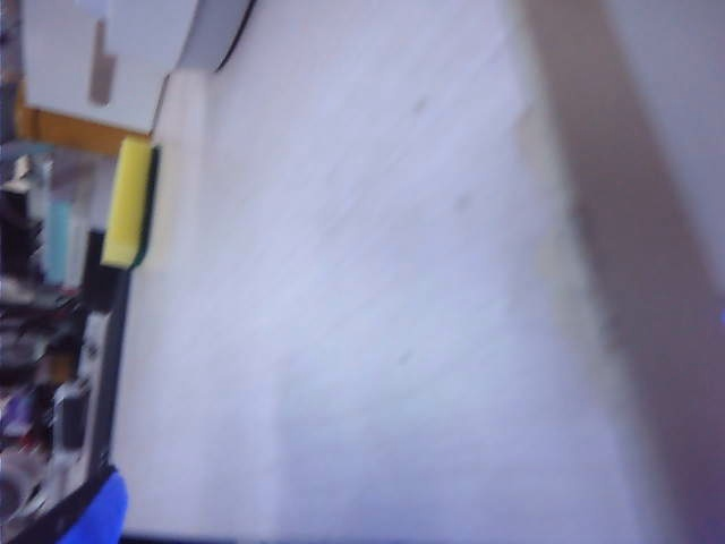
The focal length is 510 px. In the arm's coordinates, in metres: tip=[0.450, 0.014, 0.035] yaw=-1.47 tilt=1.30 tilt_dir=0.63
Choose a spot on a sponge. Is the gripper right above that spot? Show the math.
Sponge: pixel (125, 231)
Where the gripper would land: (320, 470)
Gap right in the image ≈ -0.355 m
Gap up in the image ≈ 0.208 m
Image right, in the arm's axes = (cos(yaw), sin(yaw)) = (cos(-1.47), sin(-1.47)) = (0.101, -0.995)
Image up, in the arm's axes = (-sin(yaw), cos(yaw)) = (0.995, 0.101)
Move = gap right × image right + gap up × image up = -0.355 × (0.101, -0.995) + 0.208 × (0.995, 0.101) = (0.171, 0.374) m
Target = tip + move = (0.450, 0.014) + (0.171, 0.374) = (0.621, 0.388) m
Length of the move = √(0.171² + 0.374²) = 0.411 m
Lined up (within 0.02 m)? 0.411 ≥ 0.02, so no
